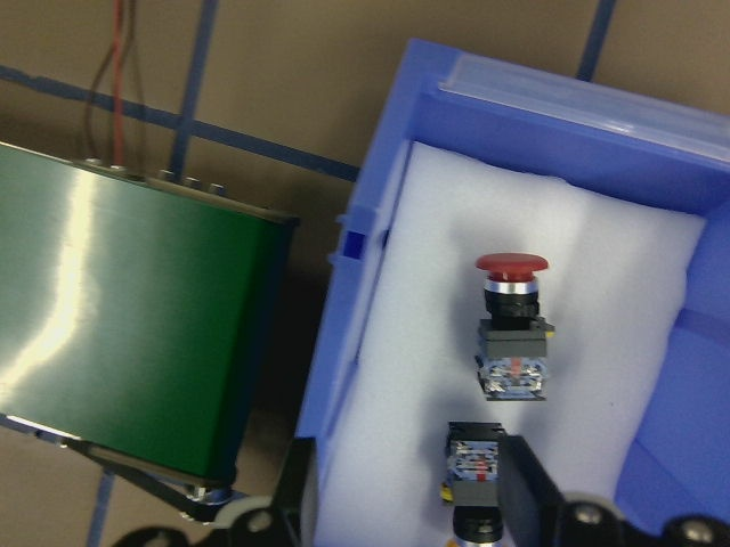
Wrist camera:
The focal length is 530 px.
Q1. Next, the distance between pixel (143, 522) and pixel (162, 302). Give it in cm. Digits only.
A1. 19.6

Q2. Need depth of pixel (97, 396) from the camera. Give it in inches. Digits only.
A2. 11.6

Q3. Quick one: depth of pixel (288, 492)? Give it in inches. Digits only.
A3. 4.9

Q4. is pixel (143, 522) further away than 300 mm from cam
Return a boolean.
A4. true

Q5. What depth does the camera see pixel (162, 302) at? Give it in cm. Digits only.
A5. 28.8

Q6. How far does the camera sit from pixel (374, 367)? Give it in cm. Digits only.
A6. 32.5

